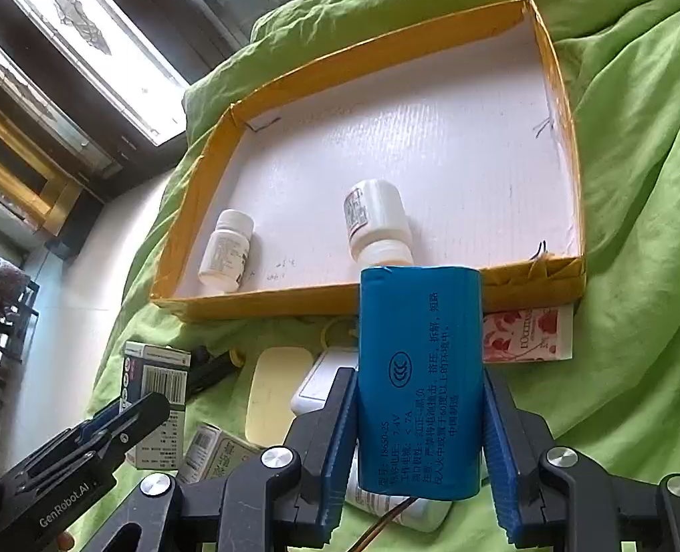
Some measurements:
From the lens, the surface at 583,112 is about 20.8 centimeters away.
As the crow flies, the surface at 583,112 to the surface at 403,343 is 20.6 centimeters.
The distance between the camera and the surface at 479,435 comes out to 9.6 centimeters.
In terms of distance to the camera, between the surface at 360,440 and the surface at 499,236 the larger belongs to the surface at 499,236.
